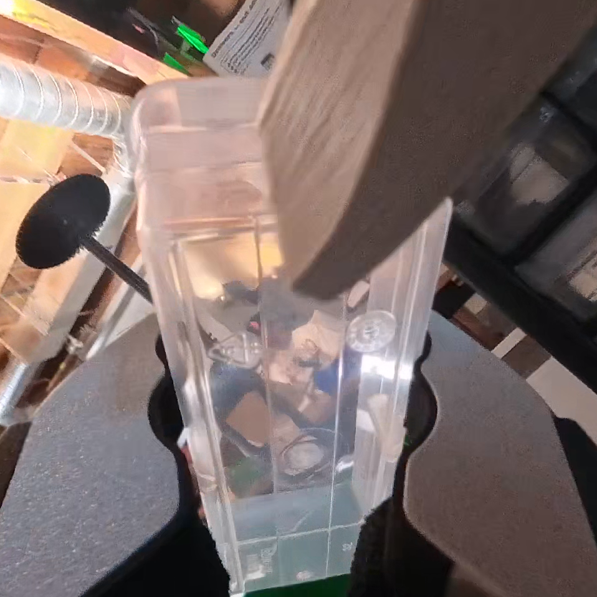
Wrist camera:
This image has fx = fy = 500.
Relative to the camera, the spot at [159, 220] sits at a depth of 8 cm.
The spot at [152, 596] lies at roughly 6 cm from the camera.
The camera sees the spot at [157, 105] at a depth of 9 cm.
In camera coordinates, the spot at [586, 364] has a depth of 21 cm.
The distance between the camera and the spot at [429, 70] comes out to 4 cm.
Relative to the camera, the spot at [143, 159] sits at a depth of 9 cm.
